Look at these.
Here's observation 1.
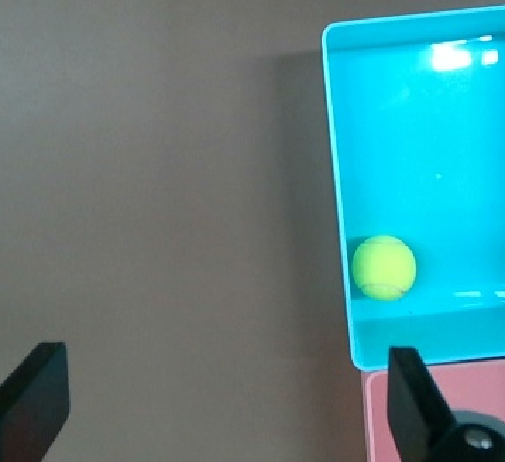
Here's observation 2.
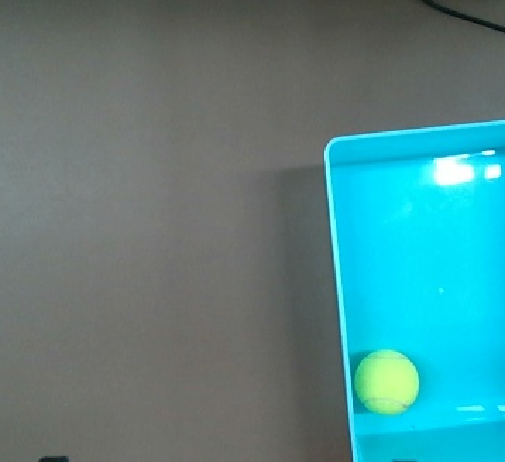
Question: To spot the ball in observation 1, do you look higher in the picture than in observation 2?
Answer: yes

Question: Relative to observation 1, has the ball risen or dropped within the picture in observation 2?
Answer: dropped

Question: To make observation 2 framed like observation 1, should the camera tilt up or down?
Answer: down

